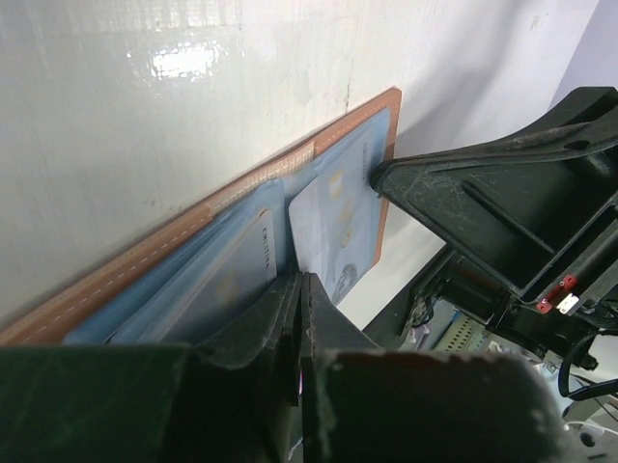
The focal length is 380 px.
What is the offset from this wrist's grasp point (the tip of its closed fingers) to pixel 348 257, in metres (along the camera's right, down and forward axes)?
(0.022, -0.005, 0.036)

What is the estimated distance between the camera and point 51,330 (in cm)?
7.9

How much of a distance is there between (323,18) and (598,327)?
37.1 cm

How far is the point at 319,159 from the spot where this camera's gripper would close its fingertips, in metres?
0.047

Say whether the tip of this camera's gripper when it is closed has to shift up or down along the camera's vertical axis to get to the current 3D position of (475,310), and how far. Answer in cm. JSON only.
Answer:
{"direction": "down", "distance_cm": 6.4}

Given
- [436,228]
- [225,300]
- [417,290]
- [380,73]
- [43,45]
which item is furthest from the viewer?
[417,290]

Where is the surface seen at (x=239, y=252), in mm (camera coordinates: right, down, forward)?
(-22, 5, 115)

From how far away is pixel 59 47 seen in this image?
61mm

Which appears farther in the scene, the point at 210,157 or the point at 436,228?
the point at 436,228

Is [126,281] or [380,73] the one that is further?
[380,73]

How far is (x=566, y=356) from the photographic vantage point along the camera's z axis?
13.28 inches

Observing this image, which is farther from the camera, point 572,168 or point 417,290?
point 417,290

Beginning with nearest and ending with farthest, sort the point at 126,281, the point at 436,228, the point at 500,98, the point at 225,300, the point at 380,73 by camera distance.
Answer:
1. the point at 126,281
2. the point at 225,300
3. the point at 380,73
4. the point at 436,228
5. the point at 500,98

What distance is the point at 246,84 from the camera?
9.5 centimetres

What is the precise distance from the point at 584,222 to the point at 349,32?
0.125 m

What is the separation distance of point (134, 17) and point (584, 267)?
0.183 meters

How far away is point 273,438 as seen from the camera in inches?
2.91

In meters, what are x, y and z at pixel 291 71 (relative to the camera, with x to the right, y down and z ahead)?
(-0.006, -0.046, 0.105)

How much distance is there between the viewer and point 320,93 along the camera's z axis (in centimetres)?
11.9

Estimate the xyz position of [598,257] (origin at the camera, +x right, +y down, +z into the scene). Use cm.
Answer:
(12.1, 0.9, 15.9)

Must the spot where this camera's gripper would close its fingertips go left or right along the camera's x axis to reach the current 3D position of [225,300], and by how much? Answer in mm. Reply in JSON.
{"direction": "left", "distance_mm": 23}

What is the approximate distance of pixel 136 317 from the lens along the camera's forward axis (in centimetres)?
9.1

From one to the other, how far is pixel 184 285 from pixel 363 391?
0.079 m

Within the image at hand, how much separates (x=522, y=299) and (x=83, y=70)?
0.580 feet

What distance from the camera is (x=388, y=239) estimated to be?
0.237 metres

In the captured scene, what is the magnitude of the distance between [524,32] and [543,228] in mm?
178

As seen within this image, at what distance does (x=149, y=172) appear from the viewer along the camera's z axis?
8.5 centimetres
